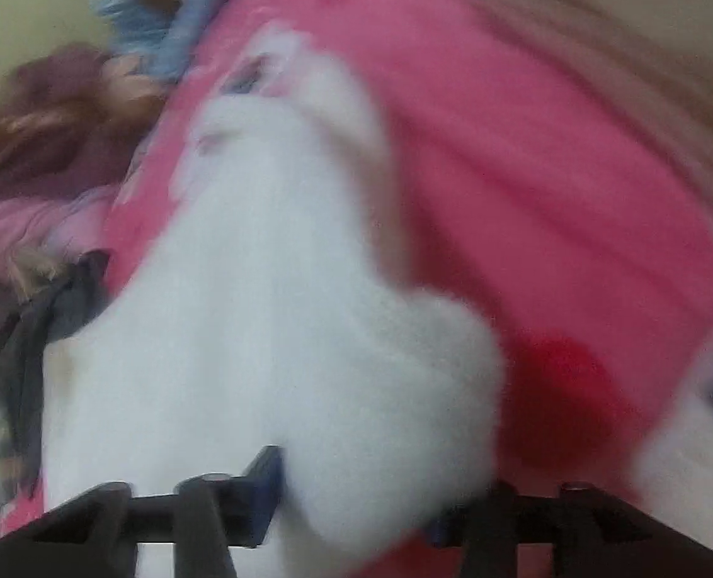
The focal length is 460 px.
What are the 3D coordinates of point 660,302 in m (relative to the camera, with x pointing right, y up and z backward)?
(0.084, -0.002, -0.111)

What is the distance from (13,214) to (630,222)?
1.091 metres

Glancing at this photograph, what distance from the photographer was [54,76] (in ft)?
3.151

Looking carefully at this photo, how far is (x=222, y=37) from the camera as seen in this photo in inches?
31.37

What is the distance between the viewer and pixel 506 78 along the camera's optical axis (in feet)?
0.558

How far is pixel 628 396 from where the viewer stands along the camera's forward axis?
4.39 inches

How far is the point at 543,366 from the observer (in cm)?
12.7

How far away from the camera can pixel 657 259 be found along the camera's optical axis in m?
0.113

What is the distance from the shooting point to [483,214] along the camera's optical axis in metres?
0.159

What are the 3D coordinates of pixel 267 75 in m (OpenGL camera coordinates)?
(-0.088, 0.220, -0.442)

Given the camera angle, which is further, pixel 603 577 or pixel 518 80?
pixel 518 80

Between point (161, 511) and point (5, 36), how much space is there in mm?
2478

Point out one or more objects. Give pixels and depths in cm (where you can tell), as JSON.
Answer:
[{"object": "pink plush blanket", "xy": [526, 165], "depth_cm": 14.9}, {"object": "white fleece garment", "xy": [287, 316]}, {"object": "person", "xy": [36, 122], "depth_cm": 88.7}]

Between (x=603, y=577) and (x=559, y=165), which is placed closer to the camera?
(x=603, y=577)

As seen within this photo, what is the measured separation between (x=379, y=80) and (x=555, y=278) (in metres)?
0.163

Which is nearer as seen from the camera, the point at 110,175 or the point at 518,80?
the point at 518,80

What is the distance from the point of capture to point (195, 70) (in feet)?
2.843

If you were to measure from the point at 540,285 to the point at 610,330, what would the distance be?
0.085ft
